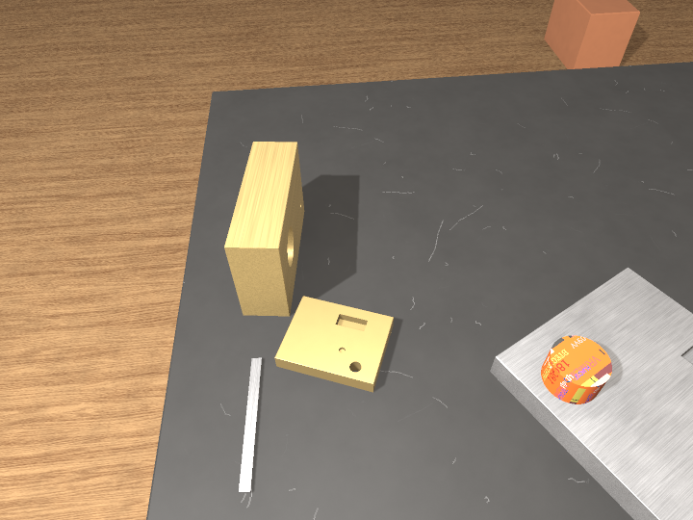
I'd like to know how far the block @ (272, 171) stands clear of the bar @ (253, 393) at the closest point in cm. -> 5.0 cm
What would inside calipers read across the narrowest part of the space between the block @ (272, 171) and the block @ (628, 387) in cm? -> 19.6 cm
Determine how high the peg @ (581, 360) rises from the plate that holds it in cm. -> 2.9 cm
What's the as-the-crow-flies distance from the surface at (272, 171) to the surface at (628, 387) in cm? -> 37.0 cm
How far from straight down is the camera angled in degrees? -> 42 degrees
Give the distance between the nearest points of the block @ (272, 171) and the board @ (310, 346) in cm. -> 0.9 cm
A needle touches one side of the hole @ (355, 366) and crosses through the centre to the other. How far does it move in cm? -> 1.1 cm
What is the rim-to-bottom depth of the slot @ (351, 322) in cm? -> 0.8 cm
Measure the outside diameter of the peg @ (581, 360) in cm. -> 4.7 cm
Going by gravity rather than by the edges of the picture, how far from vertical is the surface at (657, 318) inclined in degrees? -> 90 degrees
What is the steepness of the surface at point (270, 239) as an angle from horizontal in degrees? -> 0 degrees
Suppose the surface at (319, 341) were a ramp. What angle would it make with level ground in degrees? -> 0 degrees
